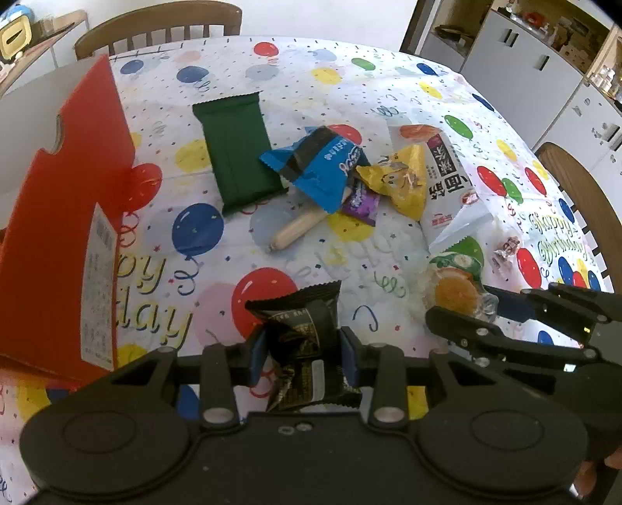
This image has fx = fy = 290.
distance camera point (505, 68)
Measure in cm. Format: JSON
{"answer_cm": 134.7}
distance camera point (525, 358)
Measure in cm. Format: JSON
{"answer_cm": 9.4}
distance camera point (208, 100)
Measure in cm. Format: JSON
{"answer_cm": 26.6}
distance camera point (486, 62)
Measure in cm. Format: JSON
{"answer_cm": 148.8}
